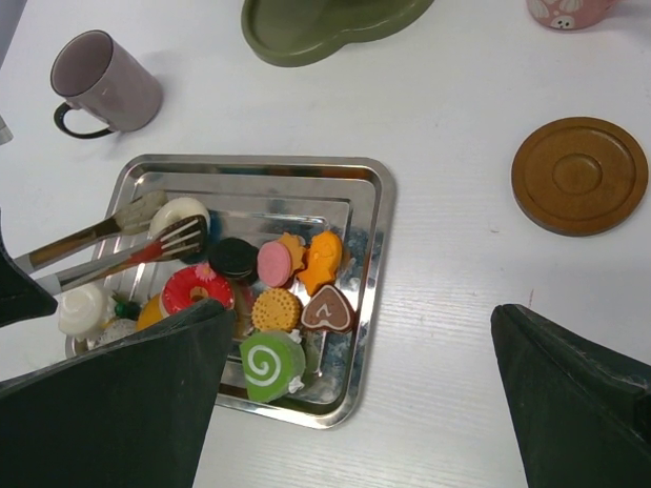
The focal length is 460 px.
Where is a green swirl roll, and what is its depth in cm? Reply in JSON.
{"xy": [272, 365], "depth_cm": 39.1}
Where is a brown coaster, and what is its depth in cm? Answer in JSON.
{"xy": [580, 174], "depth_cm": 39.1}
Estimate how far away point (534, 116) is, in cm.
42.6
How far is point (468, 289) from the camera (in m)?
0.399
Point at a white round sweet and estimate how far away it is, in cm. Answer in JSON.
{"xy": [178, 214], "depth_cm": 47.4}
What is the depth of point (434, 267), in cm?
41.4
